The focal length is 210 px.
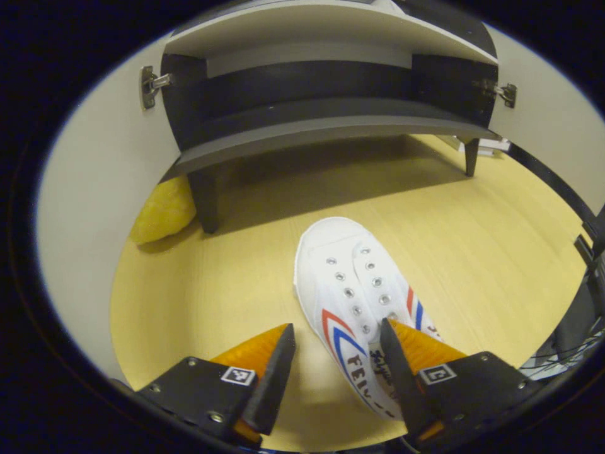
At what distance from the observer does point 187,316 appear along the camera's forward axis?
17.6 centimetres

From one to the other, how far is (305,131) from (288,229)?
0.423ft

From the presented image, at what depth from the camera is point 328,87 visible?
333mm

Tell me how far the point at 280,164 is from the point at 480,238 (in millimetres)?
352

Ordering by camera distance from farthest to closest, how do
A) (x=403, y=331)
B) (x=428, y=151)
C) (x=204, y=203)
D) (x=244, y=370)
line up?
1. (x=428, y=151)
2. (x=204, y=203)
3. (x=403, y=331)
4. (x=244, y=370)

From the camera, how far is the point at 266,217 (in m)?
0.262

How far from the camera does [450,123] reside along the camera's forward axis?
19.8cm

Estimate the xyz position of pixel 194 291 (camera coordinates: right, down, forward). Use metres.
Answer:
(-0.127, 0.082, 0.197)

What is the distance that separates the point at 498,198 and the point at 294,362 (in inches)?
16.93

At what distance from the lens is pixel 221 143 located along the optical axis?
0.183m

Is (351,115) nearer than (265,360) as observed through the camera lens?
No

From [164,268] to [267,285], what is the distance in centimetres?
15.8

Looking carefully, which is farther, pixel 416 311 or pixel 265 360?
pixel 416 311

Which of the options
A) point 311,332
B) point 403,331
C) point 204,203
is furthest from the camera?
point 204,203

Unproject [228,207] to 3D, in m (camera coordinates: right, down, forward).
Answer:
(-0.111, -0.032, 0.286)

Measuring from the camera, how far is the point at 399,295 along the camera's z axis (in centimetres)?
14.2

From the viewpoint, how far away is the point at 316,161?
0.344m

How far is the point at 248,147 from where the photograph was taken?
0.575ft

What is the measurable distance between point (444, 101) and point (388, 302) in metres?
0.444

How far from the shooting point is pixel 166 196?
20.7 cm

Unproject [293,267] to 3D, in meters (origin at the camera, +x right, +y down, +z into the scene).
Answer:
(-0.010, 0.048, 0.207)

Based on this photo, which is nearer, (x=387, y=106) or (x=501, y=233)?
(x=501, y=233)

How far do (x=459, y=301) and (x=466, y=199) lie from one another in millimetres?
200
